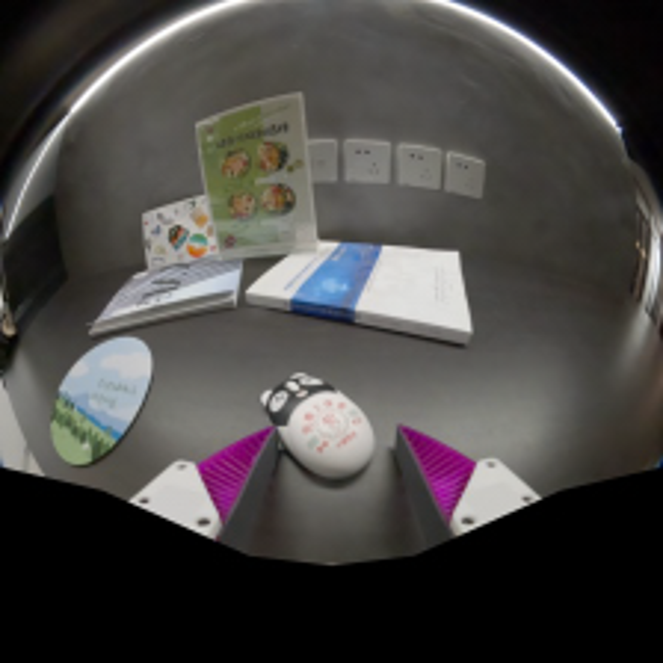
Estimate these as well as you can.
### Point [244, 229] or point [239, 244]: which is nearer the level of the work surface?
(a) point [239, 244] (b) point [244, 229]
(a) point [239, 244]

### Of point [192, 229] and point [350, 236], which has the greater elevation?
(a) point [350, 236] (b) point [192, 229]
(b) point [192, 229]

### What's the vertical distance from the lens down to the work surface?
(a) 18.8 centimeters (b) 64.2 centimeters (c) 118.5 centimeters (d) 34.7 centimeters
(a) 18.8 centimeters

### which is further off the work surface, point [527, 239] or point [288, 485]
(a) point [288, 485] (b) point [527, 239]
(b) point [527, 239]

